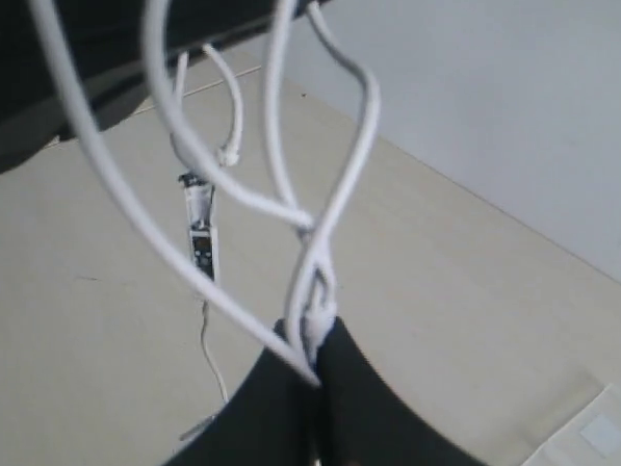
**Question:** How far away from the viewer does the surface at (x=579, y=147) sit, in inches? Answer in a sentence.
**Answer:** The surface at (x=579, y=147) appears at a camera distance of 20.0 in.

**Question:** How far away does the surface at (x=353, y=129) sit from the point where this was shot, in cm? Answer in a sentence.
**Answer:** The estimated depth of the surface at (x=353, y=129) from the camera is 74.3 cm.

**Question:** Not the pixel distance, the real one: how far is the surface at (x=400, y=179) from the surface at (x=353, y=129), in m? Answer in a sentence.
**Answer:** The surface at (x=400, y=179) and the surface at (x=353, y=129) sit about 0.121 m from each other.

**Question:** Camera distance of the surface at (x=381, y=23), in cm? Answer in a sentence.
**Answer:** The surface at (x=381, y=23) appears at a camera distance of 62.1 cm.

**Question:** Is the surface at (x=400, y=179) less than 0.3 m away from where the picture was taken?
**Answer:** no

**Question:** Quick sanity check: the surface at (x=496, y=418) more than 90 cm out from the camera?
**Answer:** no

